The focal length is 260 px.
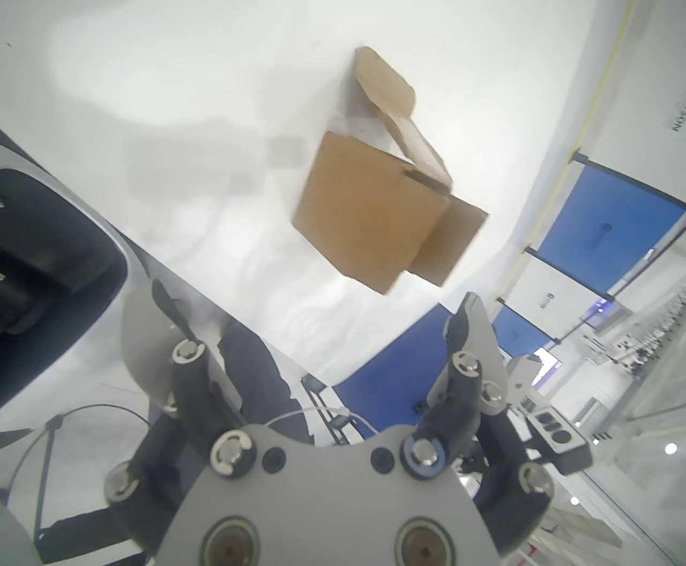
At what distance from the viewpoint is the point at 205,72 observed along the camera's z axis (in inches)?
5.27

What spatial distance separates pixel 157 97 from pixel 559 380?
7516 mm

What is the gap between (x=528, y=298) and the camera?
403.0 centimetres

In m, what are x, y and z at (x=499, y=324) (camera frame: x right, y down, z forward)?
(3.216, 0.802, 4.867)

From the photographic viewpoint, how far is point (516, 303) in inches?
170.37

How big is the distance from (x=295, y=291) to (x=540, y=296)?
4.76 metres

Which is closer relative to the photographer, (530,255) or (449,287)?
(449,287)

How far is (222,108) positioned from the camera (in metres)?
0.15

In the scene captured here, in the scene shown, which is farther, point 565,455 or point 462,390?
point 565,455

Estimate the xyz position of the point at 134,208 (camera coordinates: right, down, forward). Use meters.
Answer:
(-0.124, -0.046, 0.155)

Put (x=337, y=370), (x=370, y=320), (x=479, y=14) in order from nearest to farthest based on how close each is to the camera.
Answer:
1. (x=479, y=14)
2. (x=370, y=320)
3. (x=337, y=370)

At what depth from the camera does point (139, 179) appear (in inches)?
5.80

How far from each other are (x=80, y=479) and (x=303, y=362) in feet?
5.72

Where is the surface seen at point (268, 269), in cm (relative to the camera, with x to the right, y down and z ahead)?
(-6.2, -1.3, 25.0)

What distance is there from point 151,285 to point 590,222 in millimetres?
3915

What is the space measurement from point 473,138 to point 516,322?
527.6cm

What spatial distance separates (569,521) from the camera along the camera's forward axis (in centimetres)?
448.6

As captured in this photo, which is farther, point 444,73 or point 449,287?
point 449,287

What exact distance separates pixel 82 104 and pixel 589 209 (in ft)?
12.69

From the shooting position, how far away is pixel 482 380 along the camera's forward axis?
0.280ft

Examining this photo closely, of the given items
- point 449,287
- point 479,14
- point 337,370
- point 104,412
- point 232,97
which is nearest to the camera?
point 232,97

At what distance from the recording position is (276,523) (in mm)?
49

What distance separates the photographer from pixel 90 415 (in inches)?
40.36
